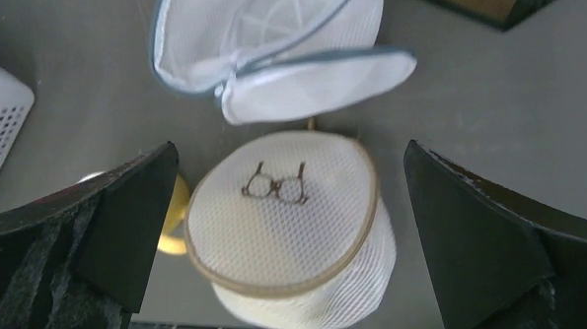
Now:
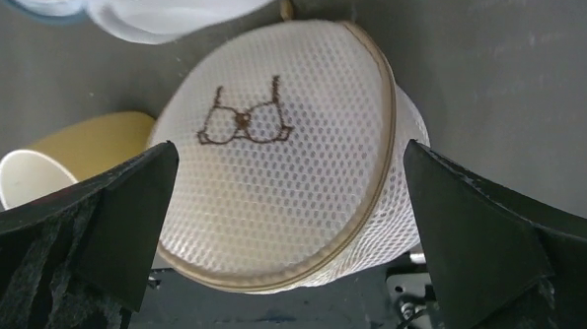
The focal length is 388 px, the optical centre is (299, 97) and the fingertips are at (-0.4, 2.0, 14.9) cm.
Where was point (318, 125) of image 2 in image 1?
[325, 199]
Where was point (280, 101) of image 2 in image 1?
[303, 179]
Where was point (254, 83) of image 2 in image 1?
[286, 164]
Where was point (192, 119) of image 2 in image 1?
[238, 179]
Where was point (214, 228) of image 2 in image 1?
[244, 252]
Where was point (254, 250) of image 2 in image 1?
[270, 271]
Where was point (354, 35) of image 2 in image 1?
[357, 149]
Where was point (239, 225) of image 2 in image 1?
[262, 253]
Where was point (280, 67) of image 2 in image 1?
[306, 157]
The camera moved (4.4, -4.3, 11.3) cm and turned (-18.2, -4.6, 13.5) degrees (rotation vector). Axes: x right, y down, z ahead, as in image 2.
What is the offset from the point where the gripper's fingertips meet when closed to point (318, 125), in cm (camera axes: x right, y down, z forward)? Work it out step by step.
Same point in image 1: (325, 199)
Lens distortion: small
Corrected for the turn = (325, 199) rotated by (18.2, 4.6, -13.5) degrees = (364, 63)
Parallax in y = 63 − 125 = -62 px
Pixels from centre = 63 − 97 = -34 px
Depth = (focal length × move down − pixels from centre × move ahead) ÷ parallax = (388 × (-4.3) − (-34) × 11.3) ÷ (-62) = (-1668.4 − (-384.2)) ÷ (-62) = -1284.2 ÷ (-62) = 20.7 cm
Right of the camera = (x − centre x) × depth ÷ focal length = (318 − 299) × 20.7 ÷ 388 = 1.0 cm
Down from the camera = (y − centre y) × depth ÷ focal length = (125 − 97) × 20.7 ÷ 388 = 1.5 cm
Offset = (right, down, depth) − fingertips = (1.0, 1.5, 20.7) − (-0.4, 2.0, 14.9) = (1.4, -0.5, 5.8) cm
Between the fingers? no
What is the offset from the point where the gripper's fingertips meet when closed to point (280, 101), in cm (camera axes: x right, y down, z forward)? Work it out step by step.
Same point in image 1: (303, 179)
Lens distortion: small
Corrected for the turn = (303, 179) rotated by (18.2, 4.6, -13.5) degrees = (338, 49)
Parallax in x = 338 − 280 = 58 px
Pixels from centre = 338 − 299 = 39 px
Depth = (focal length × move right − pixels from centre × move ahead) ÷ parallax = (388 × 4.4 − 39 × 11.3) ÷ 58 = (1707.2 − 440.7) ÷ 58 = 1266.5 ÷ 58 = 21.8 cm
Right of the camera = (x − centre x) × depth ÷ focal length = (280 − 299) × 21.8 ÷ 388 = -1.1 cm
Down from the camera = (y − centre y) × depth ÷ focal length = (101 − 97) × 21.8 ÷ 388 = 0.2 cm
Offset = (right, down, depth) − fingertips = (-1.1, 0.2, 21.8) − (-0.4, 2.0, 14.9) = (-0.7, -1.8, 6.9) cm
Between the fingers? no
